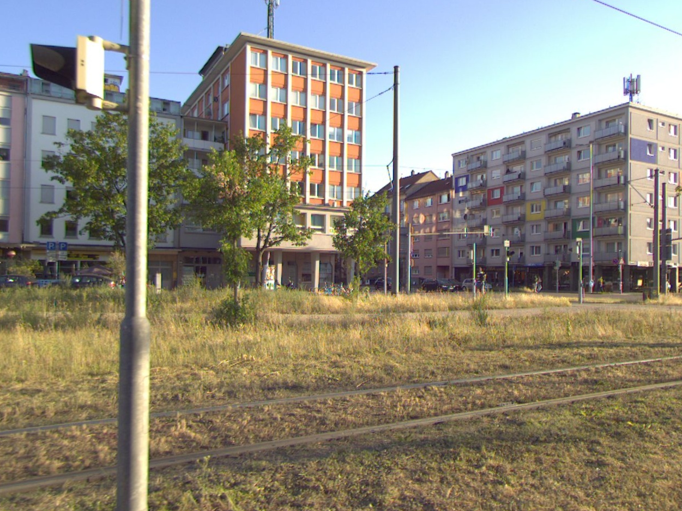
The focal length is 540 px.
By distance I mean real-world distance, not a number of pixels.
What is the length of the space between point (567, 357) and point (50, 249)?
38.8m

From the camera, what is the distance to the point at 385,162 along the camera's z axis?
2862 centimetres

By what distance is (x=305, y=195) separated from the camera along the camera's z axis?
5218cm

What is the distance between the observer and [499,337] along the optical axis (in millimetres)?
12397

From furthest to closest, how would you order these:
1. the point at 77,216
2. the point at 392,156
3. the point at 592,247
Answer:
the point at 592,247 → the point at 77,216 → the point at 392,156

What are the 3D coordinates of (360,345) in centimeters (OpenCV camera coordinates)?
(38, 164, 1018)

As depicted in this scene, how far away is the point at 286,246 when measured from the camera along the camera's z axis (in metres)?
55.0

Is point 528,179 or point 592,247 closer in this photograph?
point 592,247

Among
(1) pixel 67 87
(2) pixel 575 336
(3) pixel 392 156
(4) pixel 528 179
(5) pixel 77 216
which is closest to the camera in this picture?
(1) pixel 67 87

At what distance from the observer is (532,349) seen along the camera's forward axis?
10322 mm

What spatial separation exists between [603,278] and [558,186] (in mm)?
12392

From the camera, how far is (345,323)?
49.1 feet

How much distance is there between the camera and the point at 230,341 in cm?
1136

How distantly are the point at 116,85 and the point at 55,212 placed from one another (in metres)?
42.0

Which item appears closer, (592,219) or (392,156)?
(392,156)

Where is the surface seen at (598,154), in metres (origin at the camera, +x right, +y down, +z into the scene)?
(30.49, -11.36, 63.73)

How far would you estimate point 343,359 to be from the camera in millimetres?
8839

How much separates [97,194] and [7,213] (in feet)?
37.8

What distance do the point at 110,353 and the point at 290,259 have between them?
5076 centimetres

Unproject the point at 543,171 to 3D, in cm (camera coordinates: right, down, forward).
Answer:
(2683, -1060, 7127)

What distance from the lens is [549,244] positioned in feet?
234

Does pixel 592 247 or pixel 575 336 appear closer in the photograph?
pixel 575 336

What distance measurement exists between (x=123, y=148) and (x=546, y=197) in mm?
74862
